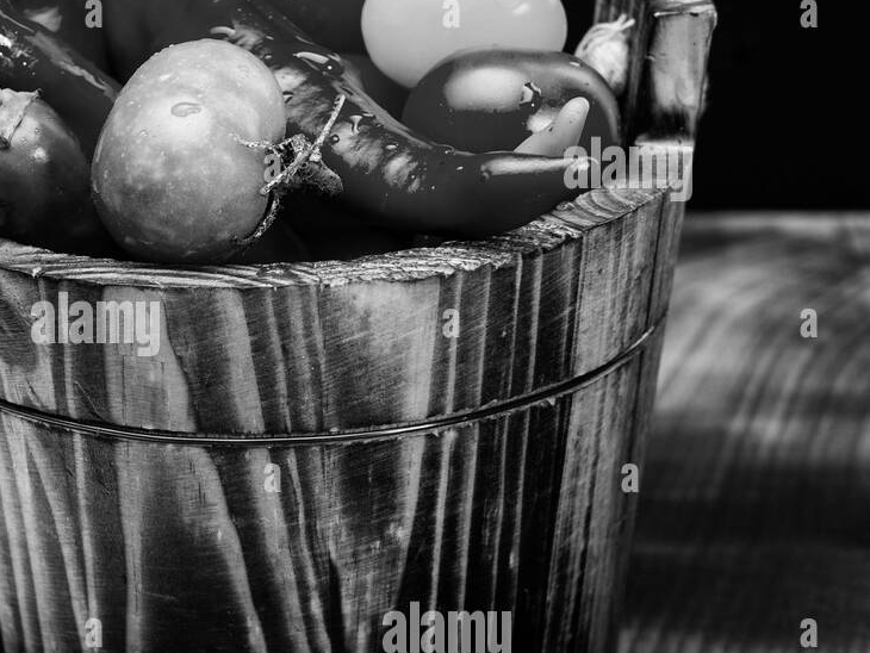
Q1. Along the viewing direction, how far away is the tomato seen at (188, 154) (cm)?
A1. Maybe 52.3 centimeters.

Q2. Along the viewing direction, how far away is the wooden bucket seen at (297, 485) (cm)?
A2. Maybe 52.4 centimeters.

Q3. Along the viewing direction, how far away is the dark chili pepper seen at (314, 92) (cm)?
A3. Maybe 57.1 centimeters.

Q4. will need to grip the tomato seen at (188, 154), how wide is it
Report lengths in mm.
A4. My estimate is 43 millimeters.

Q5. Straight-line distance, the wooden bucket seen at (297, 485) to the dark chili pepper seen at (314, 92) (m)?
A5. Around 0.091 meters.

